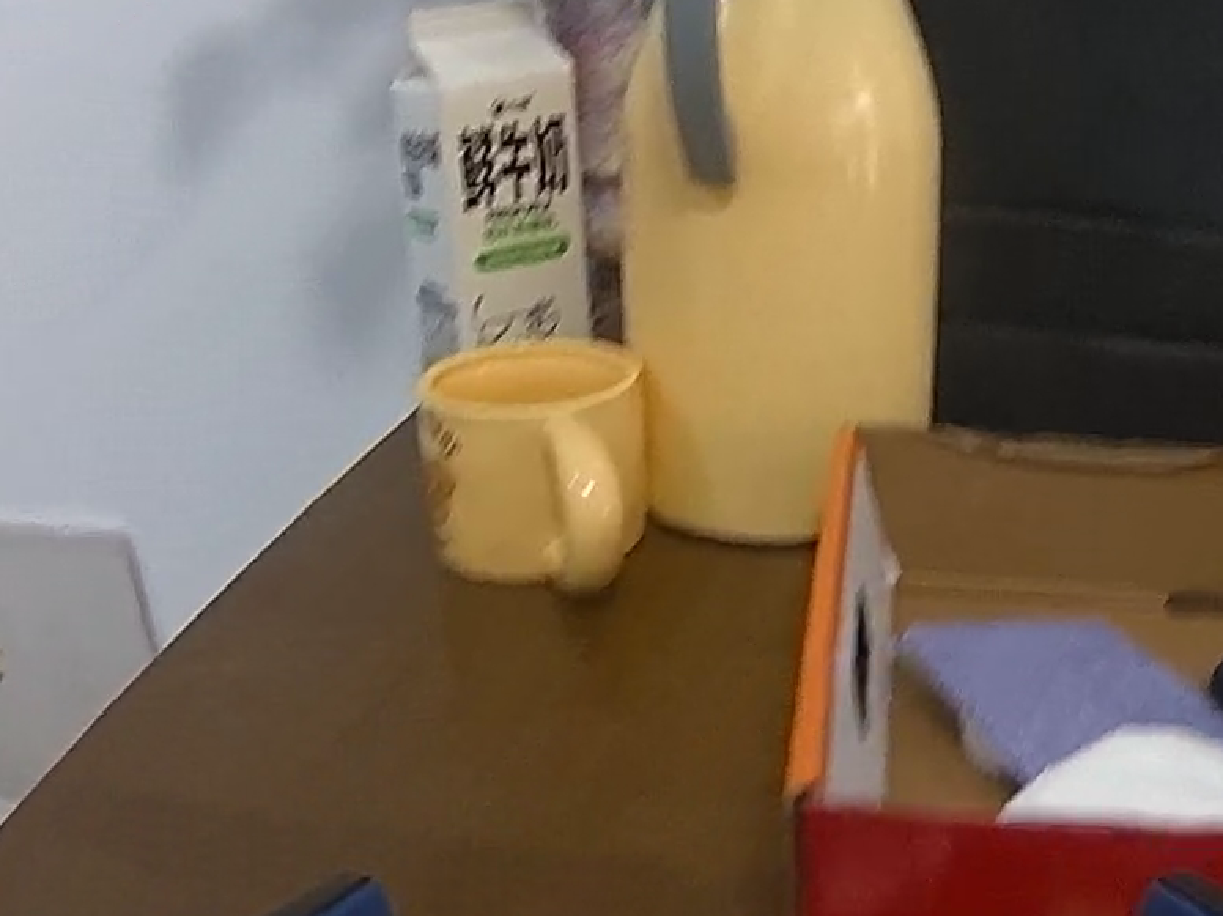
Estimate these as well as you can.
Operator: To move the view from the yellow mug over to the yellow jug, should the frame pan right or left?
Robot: Right.
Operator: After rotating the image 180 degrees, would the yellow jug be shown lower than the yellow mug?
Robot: Yes.
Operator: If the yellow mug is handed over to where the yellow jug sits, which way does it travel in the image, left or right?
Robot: Right.
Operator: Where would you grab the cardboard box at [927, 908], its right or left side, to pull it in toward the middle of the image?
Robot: Left.
